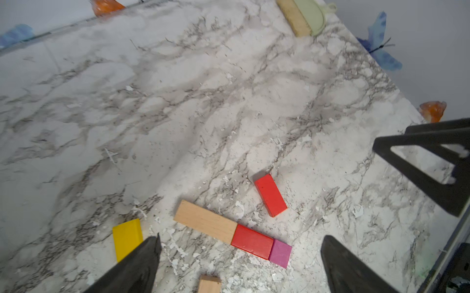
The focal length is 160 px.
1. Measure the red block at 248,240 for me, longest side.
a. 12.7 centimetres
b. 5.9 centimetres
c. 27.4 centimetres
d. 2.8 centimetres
b.
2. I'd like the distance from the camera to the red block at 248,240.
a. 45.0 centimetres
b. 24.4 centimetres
b.
